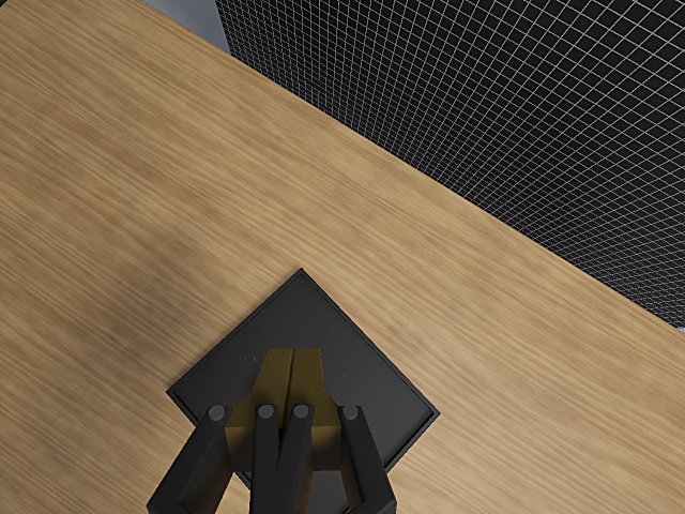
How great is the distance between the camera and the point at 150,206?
1.385 ft

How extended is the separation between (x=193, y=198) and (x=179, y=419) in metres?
0.226

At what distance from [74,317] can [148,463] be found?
0.161m

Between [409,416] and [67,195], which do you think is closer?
[409,416]

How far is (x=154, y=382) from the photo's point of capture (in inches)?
15.13

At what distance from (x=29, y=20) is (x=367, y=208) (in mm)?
457

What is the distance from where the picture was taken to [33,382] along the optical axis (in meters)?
0.377

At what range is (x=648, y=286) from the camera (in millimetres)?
796

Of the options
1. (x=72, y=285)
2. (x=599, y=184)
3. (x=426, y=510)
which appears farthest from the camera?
(x=599, y=184)

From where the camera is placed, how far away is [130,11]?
472 millimetres

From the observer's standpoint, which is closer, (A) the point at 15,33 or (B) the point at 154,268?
(B) the point at 154,268

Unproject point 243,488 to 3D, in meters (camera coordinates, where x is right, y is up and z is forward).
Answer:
(-0.094, -0.219, 0.369)

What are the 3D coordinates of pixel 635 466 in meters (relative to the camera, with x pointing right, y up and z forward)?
(0.297, -0.212, 0.396)

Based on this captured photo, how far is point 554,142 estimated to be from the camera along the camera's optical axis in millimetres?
613

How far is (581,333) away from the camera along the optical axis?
422 millimetres

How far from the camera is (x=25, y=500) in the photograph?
0.356 m

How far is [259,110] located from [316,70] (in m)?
0.411

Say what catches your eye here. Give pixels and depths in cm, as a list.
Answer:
- tray (343,368): 39.5 cm
